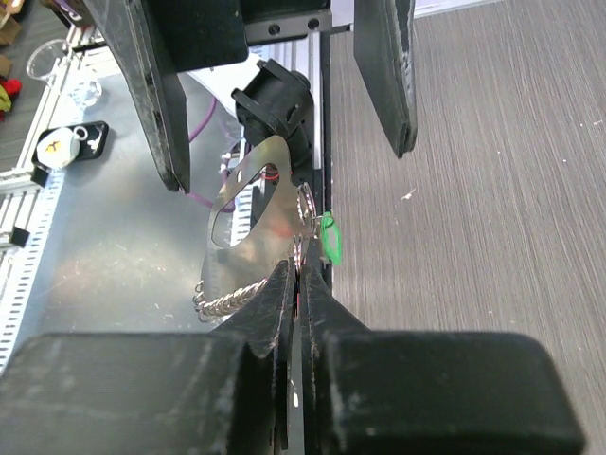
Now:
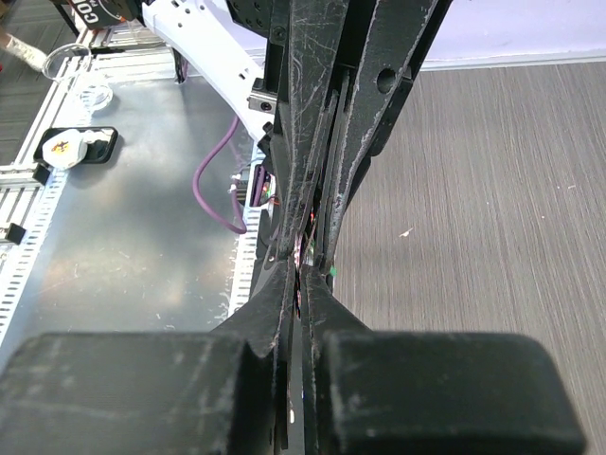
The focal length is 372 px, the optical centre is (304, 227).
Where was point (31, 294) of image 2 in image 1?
[38, 294]
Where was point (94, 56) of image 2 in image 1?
[83, 53]
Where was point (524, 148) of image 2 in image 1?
[538, 86]
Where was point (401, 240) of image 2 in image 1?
[402, 203]
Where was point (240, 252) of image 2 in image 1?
[234, 233]
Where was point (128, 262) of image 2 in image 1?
[125, 254]
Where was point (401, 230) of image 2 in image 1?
[403, 193]
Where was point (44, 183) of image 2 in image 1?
[43, 185]
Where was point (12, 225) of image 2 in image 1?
[15, 228]
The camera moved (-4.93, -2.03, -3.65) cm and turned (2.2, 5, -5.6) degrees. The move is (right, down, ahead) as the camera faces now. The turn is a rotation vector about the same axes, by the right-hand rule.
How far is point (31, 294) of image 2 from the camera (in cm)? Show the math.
Match in image 1: (38, 294)
Lens distortion: small
Without the rotation = (38, 294) rotated by (-2.2, -5, 5.6) degrees = (-23, 284)
Disparity in x = -23 − 31 = -54 px
Pixels from centre = -23 − 304 = -327 px
Depth = (focal length × move right − pixels from centre × move ahead) ÷ disparity = (372 × (-4.93) − (-327) × (-3.65)) ÷ (-54) = (-1833.96 − 1193.55) ÷ (-54) = -3027.51 ÷ (-54) = 56.1 cm
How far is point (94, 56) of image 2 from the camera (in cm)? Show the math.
Match in image 1: (83, 53)
Lens distortion: small
Without the rotation = (83, 53) rotated by (-2.2, -5, 5.6) degrees = (60, 38)
Disparity in x = 60 − 94 = -34 px
Pixels from centre = 60 − 304 = -244 px
Depth = (focal length × move right − pixels from centre × move ahead) ÷ disparity = (372 × (-4.93) − (-244) × (-3.65)) ÷ (-34) = (-1833.96 − 890.6) ÷ (-34) = -2724.56 ÷ (-34) = 80.1 cm
